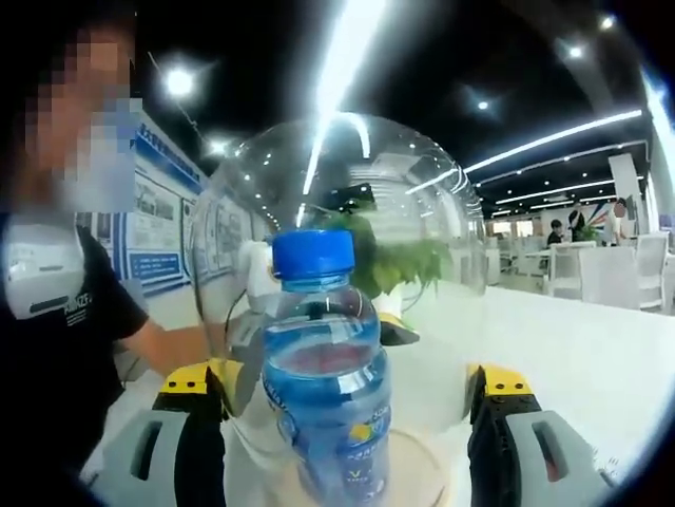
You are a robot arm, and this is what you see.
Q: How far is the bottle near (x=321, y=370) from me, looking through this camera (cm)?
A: Estimated at 8.5 centimetres.
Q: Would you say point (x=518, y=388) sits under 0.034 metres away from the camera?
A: No
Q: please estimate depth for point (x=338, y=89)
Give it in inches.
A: It's 78.7 inches away.
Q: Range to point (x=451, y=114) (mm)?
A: 2328 millimetres or so.
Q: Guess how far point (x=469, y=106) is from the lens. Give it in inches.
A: Point (x=469, y=106) sits about 81.5 inches away.
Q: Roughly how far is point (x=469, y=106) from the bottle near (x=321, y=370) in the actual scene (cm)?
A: Straight line: 327.8 centimetres.
